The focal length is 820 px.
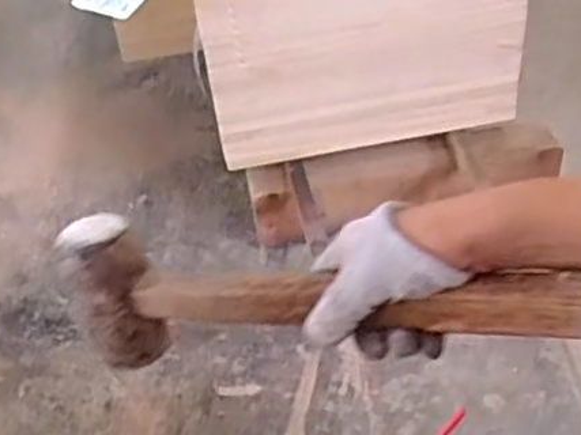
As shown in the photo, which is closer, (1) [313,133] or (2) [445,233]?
(2) [445,233]

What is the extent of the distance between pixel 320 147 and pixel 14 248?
0.455 m

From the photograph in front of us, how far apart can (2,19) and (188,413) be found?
938 millimetres

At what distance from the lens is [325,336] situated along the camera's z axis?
48.3 cm

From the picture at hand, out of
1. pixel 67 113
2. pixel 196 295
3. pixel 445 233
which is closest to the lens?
pixel 445 233

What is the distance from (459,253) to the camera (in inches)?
17.45

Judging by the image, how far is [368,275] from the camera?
456mm

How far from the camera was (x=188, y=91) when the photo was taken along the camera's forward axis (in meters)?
1.360

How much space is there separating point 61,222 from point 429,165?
52.3 centimetres

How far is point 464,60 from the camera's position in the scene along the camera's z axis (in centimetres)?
105.1

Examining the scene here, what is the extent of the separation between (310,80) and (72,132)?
0.507m

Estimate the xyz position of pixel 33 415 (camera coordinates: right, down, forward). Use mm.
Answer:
(-307, 236, 995)

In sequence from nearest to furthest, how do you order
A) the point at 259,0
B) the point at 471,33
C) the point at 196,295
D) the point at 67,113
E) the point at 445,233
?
the point at 445,233, the point at 196,295, the point at 259,0, the point at 471,33, the point at 67,113

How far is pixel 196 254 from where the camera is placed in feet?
3.741

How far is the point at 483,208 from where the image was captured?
0.435m

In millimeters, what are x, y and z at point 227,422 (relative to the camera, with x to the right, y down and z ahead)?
(-73, 241, 970)

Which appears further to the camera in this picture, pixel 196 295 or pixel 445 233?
pixel 196 295

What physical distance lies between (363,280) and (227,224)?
0.731 m

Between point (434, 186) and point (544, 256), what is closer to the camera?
point (544, 256)

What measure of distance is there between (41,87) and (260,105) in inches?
22.43

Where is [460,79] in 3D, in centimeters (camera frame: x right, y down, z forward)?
(22.3, -18.2, 107.0)

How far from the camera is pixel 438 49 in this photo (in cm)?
104.0

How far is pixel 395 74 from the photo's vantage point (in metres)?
1.048
